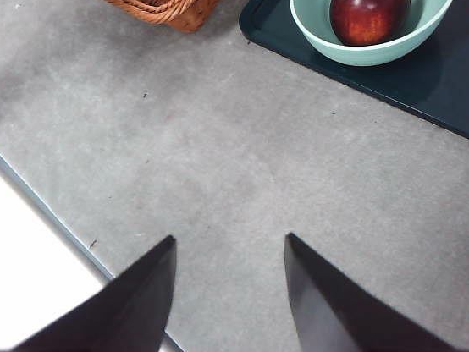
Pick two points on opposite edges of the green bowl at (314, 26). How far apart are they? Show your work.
Real size ≈ 10.9 cm
Edges: (290, 10), (447, 10)
Size in the image = 447 − 290 = 157 px
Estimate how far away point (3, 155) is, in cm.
45.2
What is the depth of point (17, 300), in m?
0.372
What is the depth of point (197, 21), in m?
0.400
